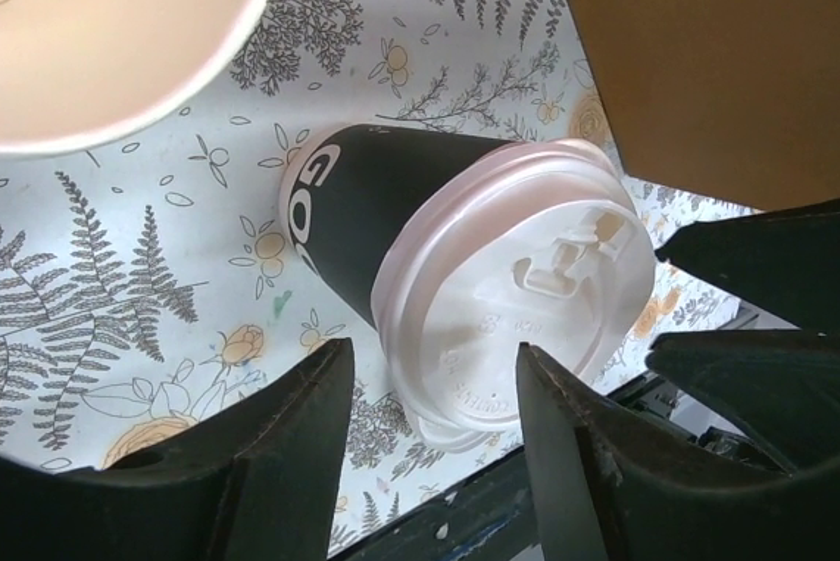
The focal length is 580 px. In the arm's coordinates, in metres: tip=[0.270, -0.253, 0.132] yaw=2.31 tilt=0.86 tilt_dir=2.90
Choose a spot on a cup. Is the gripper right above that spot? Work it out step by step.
Cup: at (472, 246)
Going straight down, the gripper lands at: (431, 353)
Gap right in the picture ≈ 0.009 m
Gap up in the picture ≈ 0.029 m
Picture right, in the arm's axes = (cos(yaw), sin(yaw)) = (cos(2.31), sin(2.31)) = (-0.674, 0.739)
Picture up, in the arm's axes = (-sin(yaw), cos(yaw)) = (-0.739, -0.674)
Move = gap right × picture right + gap up × picture up = 0.009 × (-0.674, 0.739) + 0.029 × (-0.739, -0.674) = (-0.027, -0.013) m
New position = tip + move = (0.270, -0.253) + (-0.027, -0.013) = (0.243, -0.266) m
Distance to move = √((-0.027)² + (-0.013)²) = 0.030 m
Lined up (within 0.02 m)? 0.030 ≥ 0.02, so no
